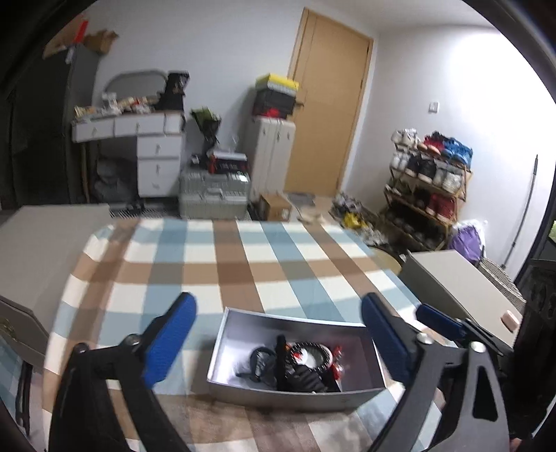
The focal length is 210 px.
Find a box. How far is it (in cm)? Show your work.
Position in the image: (275, 208)
Edge pixels: (258, 206), (291, 208)
Span in the image = sqrt((291 - 258)^2 + (208 - 206)^2) = 33 px
Real span ≈ 24.3 cm
Depth = focal length * real span / span in the image = 210 * 24.3 / 33 = 154.6 cm
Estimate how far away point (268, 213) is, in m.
1.47
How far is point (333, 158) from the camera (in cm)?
225.0
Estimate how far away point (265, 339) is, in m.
0.25
